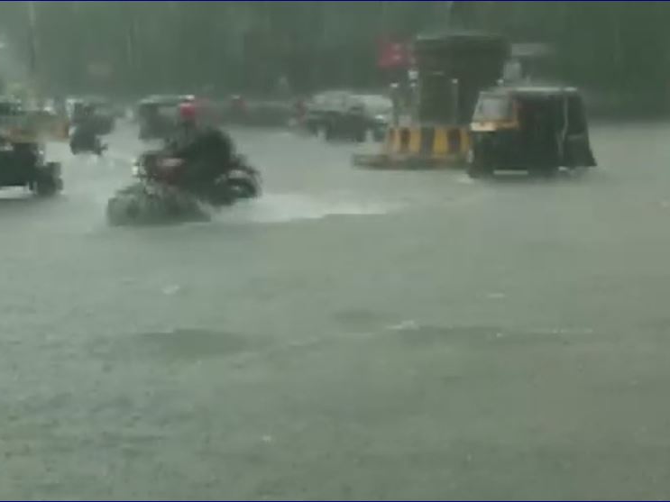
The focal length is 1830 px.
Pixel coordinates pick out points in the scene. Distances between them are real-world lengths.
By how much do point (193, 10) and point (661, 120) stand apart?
1509 centimetres

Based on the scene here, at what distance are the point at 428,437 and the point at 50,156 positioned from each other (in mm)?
15902

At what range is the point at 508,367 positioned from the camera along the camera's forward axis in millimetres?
7269

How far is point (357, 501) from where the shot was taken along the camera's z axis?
503 cm

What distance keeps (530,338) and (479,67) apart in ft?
54.4

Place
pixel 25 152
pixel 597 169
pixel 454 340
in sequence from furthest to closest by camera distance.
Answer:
1. pixel 597 169
2. pixel 25 152
3. pixel 454 340

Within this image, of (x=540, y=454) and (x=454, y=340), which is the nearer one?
(x=540, y=454)

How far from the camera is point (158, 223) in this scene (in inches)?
578

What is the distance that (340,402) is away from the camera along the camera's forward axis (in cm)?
653

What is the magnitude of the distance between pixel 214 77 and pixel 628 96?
562 inches

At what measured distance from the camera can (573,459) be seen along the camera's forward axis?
5.47 metres

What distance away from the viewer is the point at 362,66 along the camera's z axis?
1229 inches

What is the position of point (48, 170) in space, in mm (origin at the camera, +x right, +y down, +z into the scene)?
(-2929, -820, 18821)

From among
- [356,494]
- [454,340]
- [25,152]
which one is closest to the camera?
[356,494]

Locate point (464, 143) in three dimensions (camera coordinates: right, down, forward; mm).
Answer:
(1632, -1349, 23011)

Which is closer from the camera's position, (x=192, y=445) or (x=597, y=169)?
(x=192, y=445)

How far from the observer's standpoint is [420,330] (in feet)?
27.7

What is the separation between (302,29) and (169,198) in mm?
15458

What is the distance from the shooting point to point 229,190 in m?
16.3

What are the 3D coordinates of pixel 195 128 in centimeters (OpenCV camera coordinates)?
(-119, -105, 1567)

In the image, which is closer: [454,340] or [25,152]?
[454,340]

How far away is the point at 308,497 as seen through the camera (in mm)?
5094

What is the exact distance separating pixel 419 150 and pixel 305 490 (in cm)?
1838
